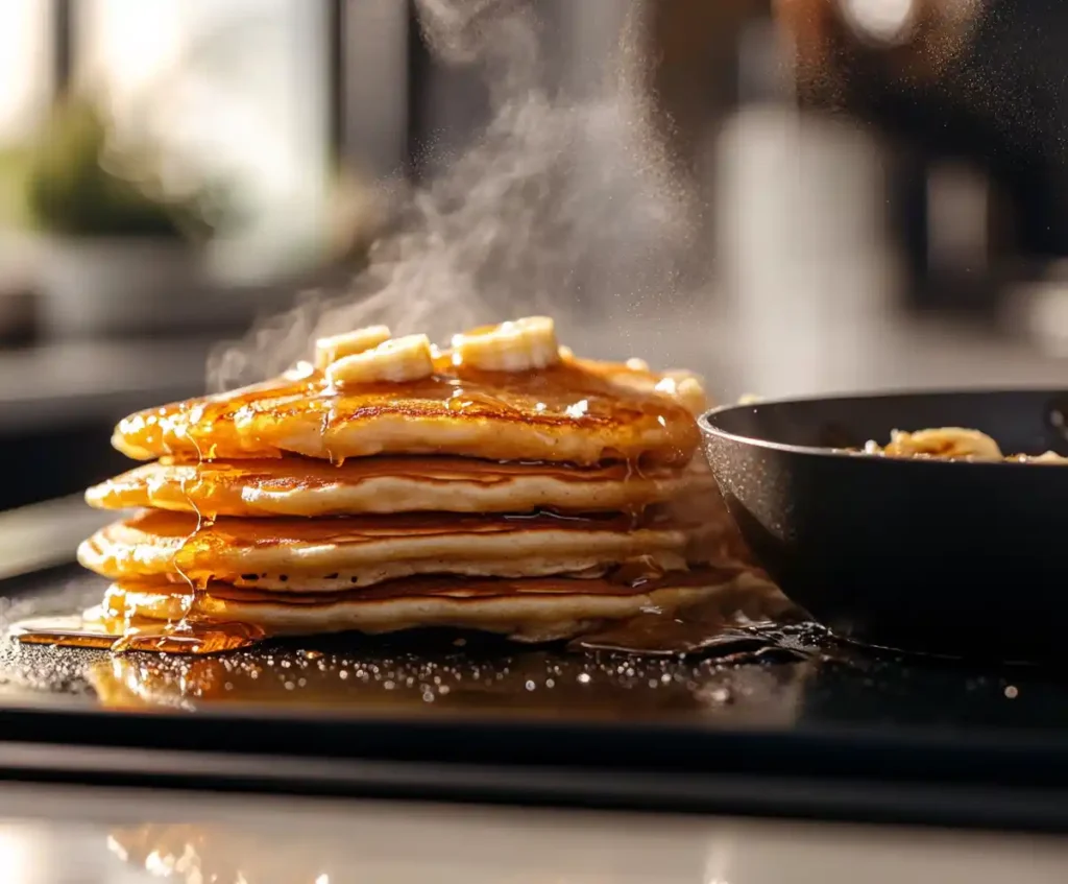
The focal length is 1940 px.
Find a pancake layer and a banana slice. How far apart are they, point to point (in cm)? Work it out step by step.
Pancake layer: pixel (377, 548), depth ≈ 40.8 cm
Banana slice: pixel (943, 444), depth ≈ 43.8 cm
Gap across the image ≈ 12.8 cm
Depth gap = 43.8 - 40.8 = 3.0 cm
Straight-line distance = sqrt(gap across the image^2 + depth gap^2) = sqrt(12.8^2 + 3.0^2) = 13.1 cm
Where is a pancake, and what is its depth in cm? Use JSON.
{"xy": [421, 606], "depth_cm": 40.6}
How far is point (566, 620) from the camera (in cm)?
40.9
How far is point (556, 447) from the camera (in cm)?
41.4
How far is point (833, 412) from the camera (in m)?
0.469
